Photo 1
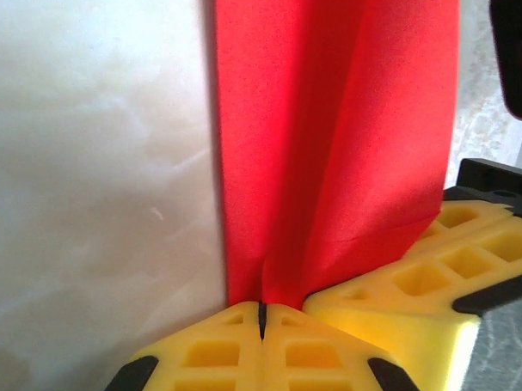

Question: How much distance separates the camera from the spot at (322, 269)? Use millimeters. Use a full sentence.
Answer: Seen from the camera, the spot at (322, 269) lies at a depth of 86 millimetres.

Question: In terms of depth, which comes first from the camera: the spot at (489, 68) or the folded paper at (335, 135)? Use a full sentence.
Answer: For the spot at (489, 68) versus the folded paper at (335, 135), closer to the camera is the folded paper at (335, 135).

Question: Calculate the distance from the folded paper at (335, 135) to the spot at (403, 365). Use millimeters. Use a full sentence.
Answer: The estimated distance from the spot at (403, 365) to the folded paper at (335, 135) is 54 millimetres.

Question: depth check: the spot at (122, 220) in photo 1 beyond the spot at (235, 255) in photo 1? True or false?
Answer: false

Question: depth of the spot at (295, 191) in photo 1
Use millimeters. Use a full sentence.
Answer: The spot at (295, 191) in photo 1 sits 82 millimetres from the camera.

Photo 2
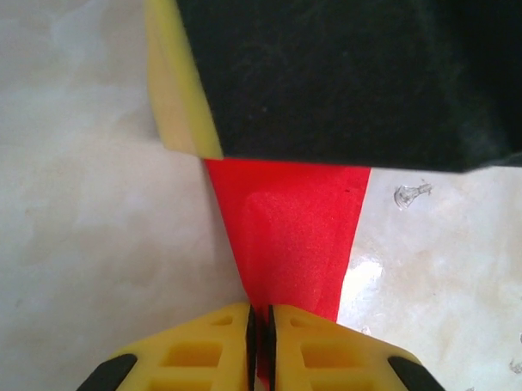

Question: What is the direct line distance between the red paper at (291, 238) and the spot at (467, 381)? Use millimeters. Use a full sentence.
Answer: The Euclidean distance from the red paper at (291, 238) to the spot at (467, 381) measures 81 millimetres.

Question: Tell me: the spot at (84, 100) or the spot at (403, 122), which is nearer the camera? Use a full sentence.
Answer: Looking at the spot at (84, 100) and the spot at (403, 122), the camera sits closer to the spot at (403, 122).

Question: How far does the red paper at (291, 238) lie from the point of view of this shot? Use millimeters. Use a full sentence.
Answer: The red paper at (291, 238) has a depth from the camera of 96 millimetres.

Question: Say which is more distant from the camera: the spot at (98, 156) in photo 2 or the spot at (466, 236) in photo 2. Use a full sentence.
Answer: Between the spot at (98, 156) in photo 2 and the spot at (466, 236) in photo 2, the more distant from the lens is the spot at (466, 236) in photo 2.

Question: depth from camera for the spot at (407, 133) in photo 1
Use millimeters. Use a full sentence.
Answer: The camera sees the spot at (407, 133) in photo 1 at a depth of 73 millimetres.

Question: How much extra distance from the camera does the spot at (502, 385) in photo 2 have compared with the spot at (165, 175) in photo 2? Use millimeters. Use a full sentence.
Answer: The distance from the camera to the spot at (502, 385) in photo 2 exceeds that to the spot at (165, 175) in photo 2 by 27 millimetres.

